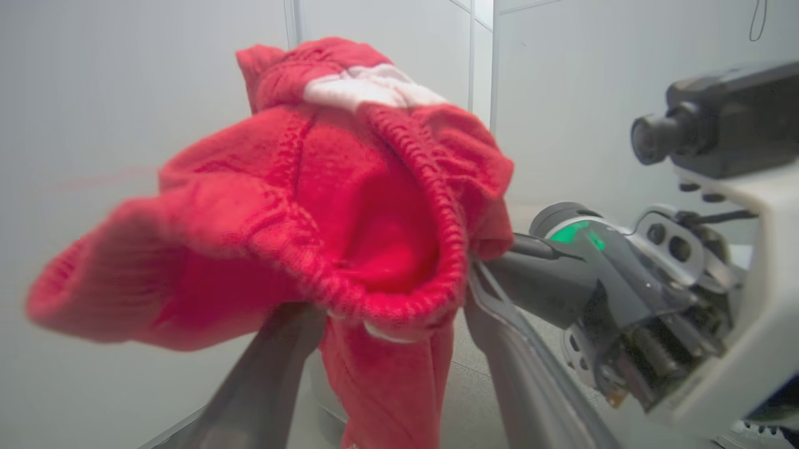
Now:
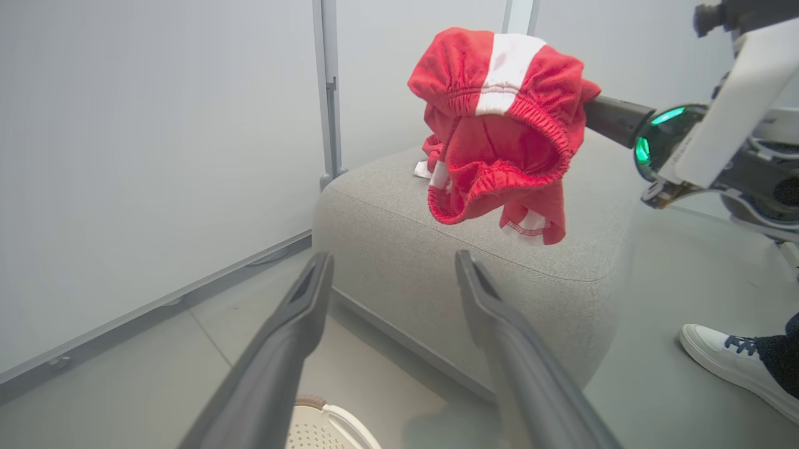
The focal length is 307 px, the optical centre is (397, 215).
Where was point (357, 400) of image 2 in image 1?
out of view
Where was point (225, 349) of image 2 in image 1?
out of view
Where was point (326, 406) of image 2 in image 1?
out of view
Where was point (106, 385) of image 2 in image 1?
out of view
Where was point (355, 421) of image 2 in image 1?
out of view
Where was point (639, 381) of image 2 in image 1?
out of view
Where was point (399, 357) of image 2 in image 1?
out of view
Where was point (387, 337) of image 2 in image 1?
out of view
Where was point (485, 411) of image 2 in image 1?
out of view
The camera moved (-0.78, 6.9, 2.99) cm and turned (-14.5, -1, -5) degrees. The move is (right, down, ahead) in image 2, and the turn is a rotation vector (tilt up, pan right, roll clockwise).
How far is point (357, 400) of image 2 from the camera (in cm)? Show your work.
Same point in image 1: out of view, so can't triangulate
Estimated depth ≈ 55.0 cm
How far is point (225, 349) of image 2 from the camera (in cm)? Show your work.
Same point in image 1: out of view, so can't triangulate
Estimated depth ≈ 62.7 cm
